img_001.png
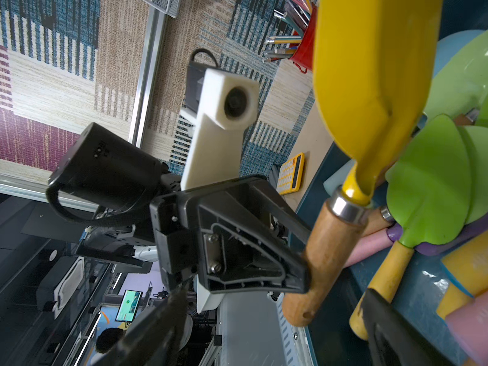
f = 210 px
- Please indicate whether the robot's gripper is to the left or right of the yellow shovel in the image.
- Left
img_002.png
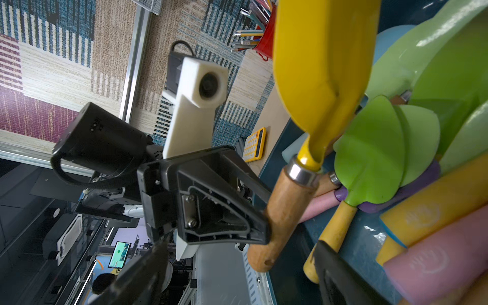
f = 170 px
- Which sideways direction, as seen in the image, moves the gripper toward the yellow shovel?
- Right
